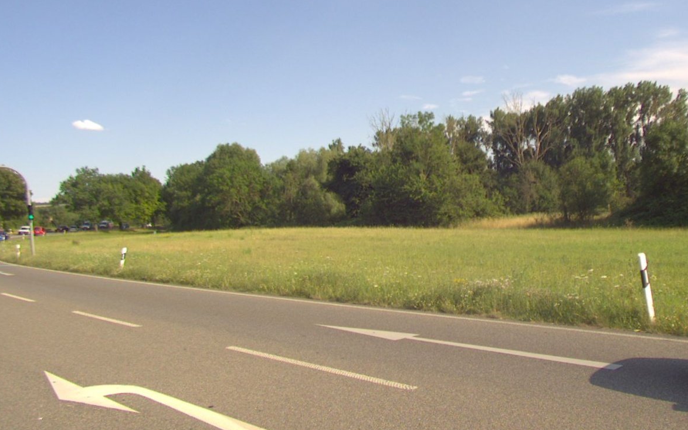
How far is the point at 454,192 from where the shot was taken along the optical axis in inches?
2670

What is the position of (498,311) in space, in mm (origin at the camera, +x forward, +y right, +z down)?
(9516, 2585, 1567)

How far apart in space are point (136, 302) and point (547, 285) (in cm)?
925

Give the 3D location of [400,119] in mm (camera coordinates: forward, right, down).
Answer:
(68009, 6695, -10825)

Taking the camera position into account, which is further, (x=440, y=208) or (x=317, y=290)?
(x=440, y=208)

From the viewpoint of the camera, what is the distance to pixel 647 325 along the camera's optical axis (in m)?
7.72

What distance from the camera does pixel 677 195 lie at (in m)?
40.1

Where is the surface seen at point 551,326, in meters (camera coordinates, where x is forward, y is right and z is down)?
(8.42, 3.11, 1.62)

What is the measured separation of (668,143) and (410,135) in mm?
30644

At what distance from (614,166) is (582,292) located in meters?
58.0

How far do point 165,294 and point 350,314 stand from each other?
7345mm

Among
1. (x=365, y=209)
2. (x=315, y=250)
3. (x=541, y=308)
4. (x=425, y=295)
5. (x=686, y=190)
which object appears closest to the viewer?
(x=541, y=308)

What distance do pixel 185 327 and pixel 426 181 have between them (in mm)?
63272

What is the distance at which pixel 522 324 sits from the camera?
28.4ft

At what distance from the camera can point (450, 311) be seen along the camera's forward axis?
399 inches

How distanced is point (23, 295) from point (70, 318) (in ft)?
20.3

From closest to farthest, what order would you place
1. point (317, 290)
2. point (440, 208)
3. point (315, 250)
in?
point (317, 290), point (315, 250), point (440, 208)

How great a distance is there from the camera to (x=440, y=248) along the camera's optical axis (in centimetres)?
2595

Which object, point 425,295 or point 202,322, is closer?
point 202,322

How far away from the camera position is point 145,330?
9625mm

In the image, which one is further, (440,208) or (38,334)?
(440,208)

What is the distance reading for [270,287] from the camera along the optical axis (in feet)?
49.1

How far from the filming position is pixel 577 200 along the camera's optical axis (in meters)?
45.7
